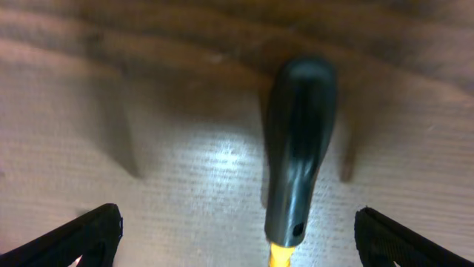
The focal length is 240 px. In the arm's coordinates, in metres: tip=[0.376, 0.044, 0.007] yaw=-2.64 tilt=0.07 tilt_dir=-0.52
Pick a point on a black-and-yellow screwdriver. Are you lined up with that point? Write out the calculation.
Black-and-yellow screwdriver: at (301, 103)
Going straight down, the gripper lands at: (238, 189)
Gap right in the picture ≈ 0.022 m
Gap up in the picture ≈ 0.046 m
Picture right, in the arm's axes = (cos(yaw), sin(yaw)) = (cos(-2.64), sin(-2.64)) = (-0.877, -0.481)
Picture up, in the arm's axes = (-sin(yaw), cos(yaw)) = (0.481, -0.877)
Move = gap right × picture right + gap up × picture up = 0.022 × (-0.877, -0.481) + 0.046 × (0.481, -0.877) = (0.003, -0.051) m
Target = tip + move = (0.376, 0.044) + (0.003, -0.051) = (0.379, -0.007) m
Length of the move = √(0.003² + (-0.051)²) = 0.051 m
Lined up (within 0.02 m)? 0.051 ≥ 0.02, so no
